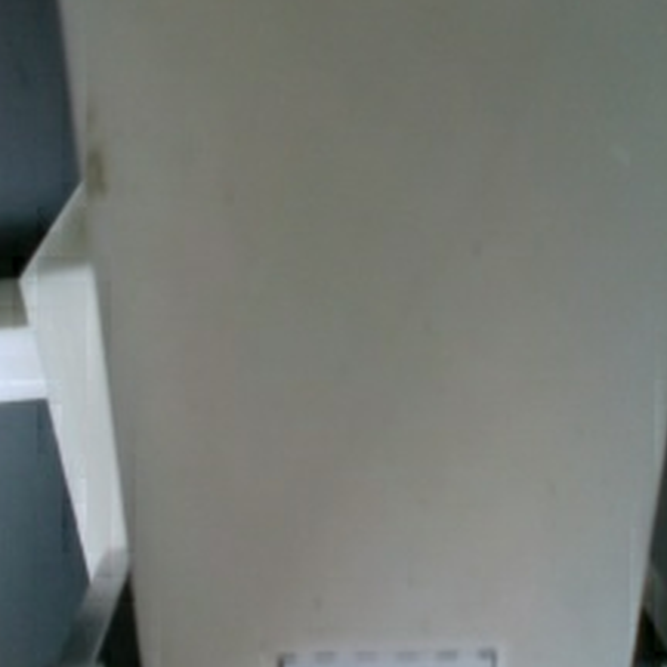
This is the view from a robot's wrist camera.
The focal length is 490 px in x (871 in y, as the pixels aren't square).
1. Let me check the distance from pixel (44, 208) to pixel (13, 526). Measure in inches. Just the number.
4.1
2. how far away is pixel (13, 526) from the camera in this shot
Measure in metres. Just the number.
0.258
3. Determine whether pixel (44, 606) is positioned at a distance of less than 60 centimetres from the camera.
yes
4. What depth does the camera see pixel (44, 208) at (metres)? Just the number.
0.218
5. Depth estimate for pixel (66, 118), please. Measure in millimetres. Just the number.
210
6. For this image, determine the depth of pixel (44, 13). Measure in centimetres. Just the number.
19.8
